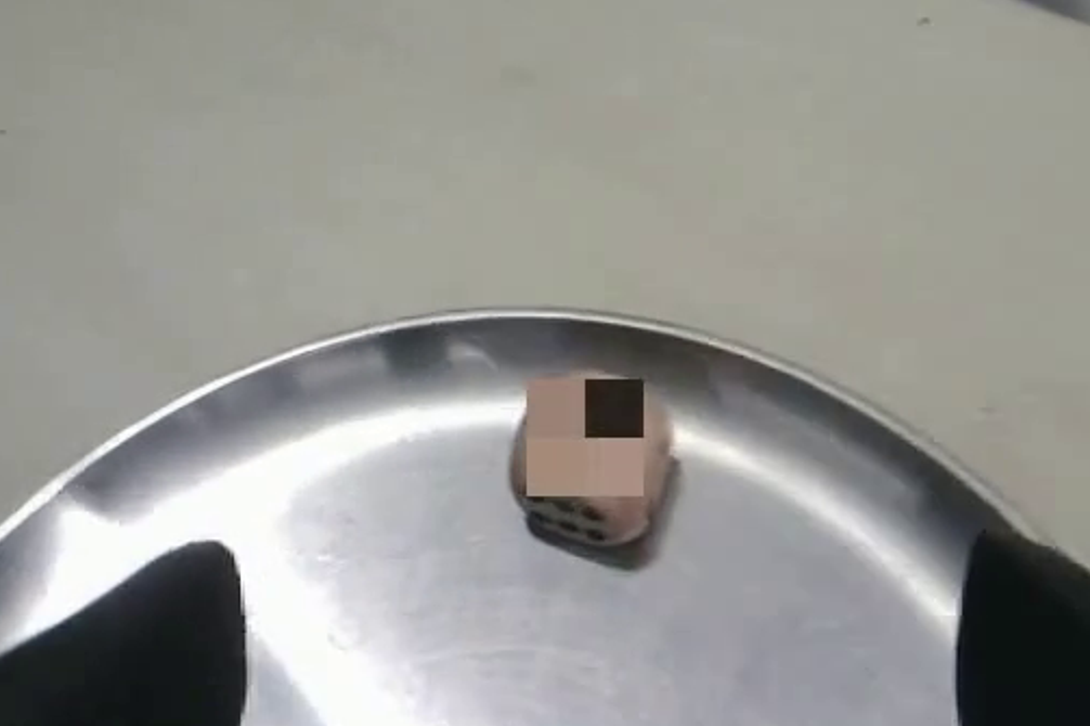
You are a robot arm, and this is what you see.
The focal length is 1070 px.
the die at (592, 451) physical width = 34 millimetres
